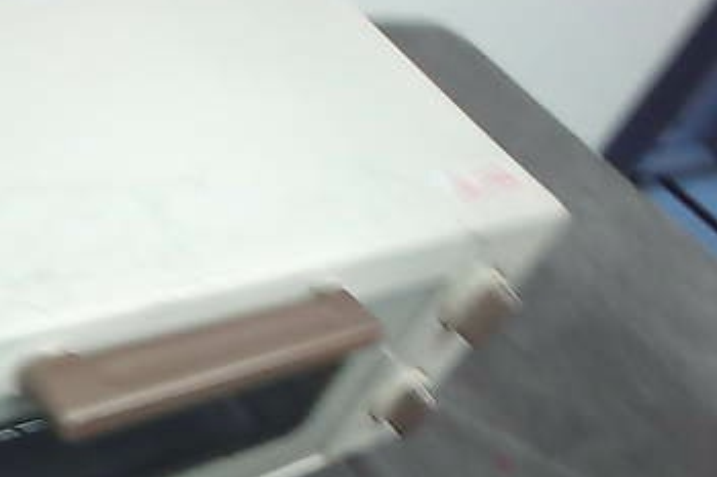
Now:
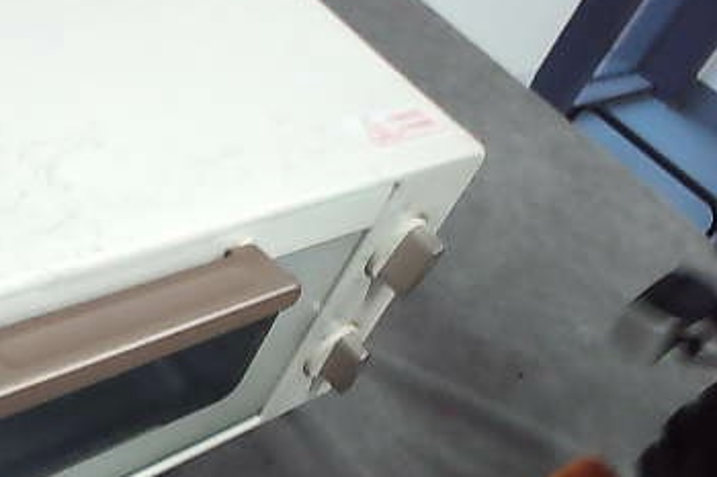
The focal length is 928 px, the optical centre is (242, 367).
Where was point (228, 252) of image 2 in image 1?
[315, 291]
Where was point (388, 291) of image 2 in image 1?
[457, 340]
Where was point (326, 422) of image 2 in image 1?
[387, 468]
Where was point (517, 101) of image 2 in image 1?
[588, 168]
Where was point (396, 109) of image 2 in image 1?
[480, 165]
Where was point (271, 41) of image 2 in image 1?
[361, 96]
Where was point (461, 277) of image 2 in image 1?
[524, 334]
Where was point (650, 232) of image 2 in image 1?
[715, 301]
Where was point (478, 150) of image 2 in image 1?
[557, 209]
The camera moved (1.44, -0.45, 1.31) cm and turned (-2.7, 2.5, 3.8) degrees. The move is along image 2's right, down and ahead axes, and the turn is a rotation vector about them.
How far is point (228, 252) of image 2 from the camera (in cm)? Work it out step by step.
Match in image 1: (315, 291)
Lens distortion: small
Without the rotation = (315, 291) rotated by (2.7, -2.5, -3.8) degrees = (268, 244)
Disparity in x = 268 - 228 = 40 px
Pixels from centre = 268 - 242 = 26 px
Depth = (focal length · move right - pixels from centre · move ahead) / disparity = (928 · 1.44 - 26 · 1.31) / 40 = (1336.32 - 34.06) / 40 = 1302.26 / 40 = 32.6 cm
